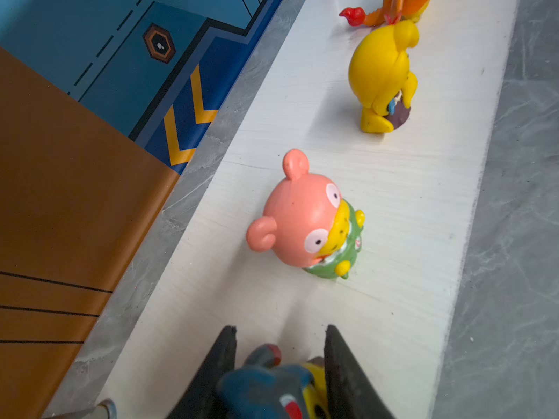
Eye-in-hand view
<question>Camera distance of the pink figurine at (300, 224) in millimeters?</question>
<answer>98</answer>
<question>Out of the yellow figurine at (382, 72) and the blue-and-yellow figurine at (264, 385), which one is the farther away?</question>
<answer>yellow figurine</answer>
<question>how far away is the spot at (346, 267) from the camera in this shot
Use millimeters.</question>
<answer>116</answer>
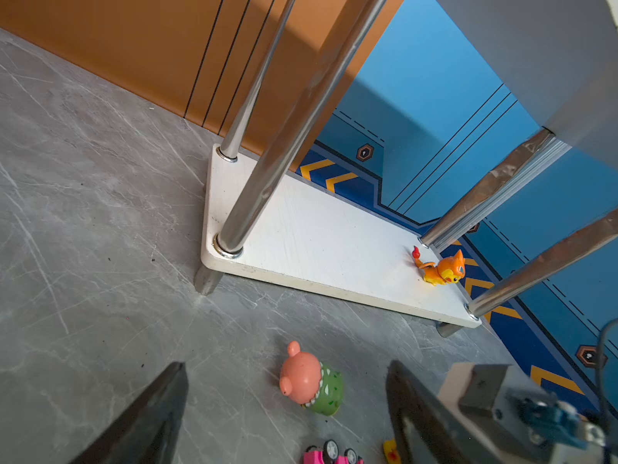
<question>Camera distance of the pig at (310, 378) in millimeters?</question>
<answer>240</answer>
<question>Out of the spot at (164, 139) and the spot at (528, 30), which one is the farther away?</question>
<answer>spot at (164, 139)</answer>
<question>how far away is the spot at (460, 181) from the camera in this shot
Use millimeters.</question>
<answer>815</answer>
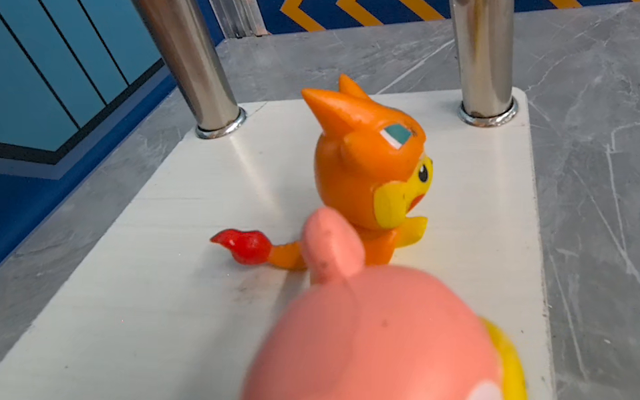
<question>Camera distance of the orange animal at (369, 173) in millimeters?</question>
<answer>133</answer>
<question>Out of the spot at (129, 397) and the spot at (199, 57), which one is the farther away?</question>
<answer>spot at (199, 57)</answer>
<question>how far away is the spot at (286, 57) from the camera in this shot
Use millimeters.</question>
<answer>497</answer>
